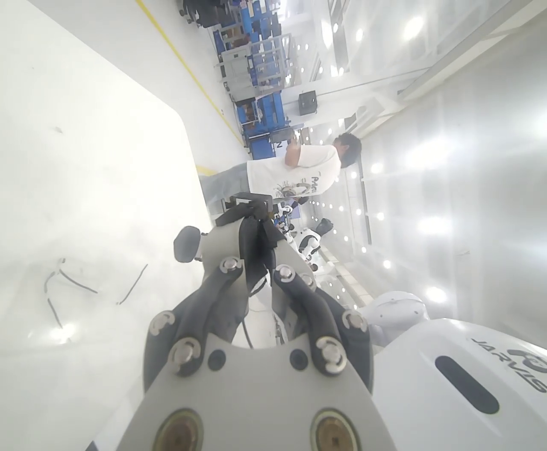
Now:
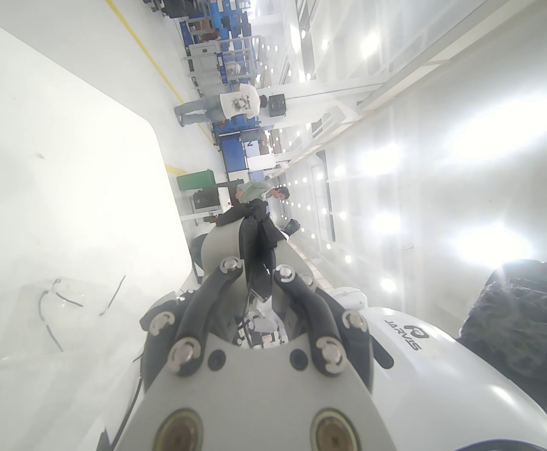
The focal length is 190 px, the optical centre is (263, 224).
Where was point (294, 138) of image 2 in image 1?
[325, 136]
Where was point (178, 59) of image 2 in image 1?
[211, 66]
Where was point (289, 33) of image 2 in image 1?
[320, 29]
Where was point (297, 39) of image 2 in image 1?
[329, 33]
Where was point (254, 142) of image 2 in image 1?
[284, 143]
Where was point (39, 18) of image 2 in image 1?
[90, 34]
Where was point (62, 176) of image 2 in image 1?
[83, 154]
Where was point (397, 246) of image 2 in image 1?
[448, 251]
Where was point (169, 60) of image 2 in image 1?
[203, 67]
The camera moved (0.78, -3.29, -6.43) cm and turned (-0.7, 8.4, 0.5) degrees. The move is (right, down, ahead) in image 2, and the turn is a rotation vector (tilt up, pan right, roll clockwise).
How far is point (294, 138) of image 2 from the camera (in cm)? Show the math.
Same point in image 1: (325, 136)
Lens distortion: small
With the camera's turn undone = (325, 136) rotated by (0.7, -8.4, -0.5) degrees = (295, 136)
Shift in y = 136 - 138 = -2 px, too small to triangulate
Depth ~ 614.3 cm
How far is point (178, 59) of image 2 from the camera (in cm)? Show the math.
Same point in image 1: (211, 66)
Lens distortion: small
With the camera's turn undone = (211, 66) rotated by (0.7, -8.4, -0.5) degrees = (177, 54)
Shift in y = 54 - 59 = -5 px, too small to triangulate
Depth ~ 369.6 cm
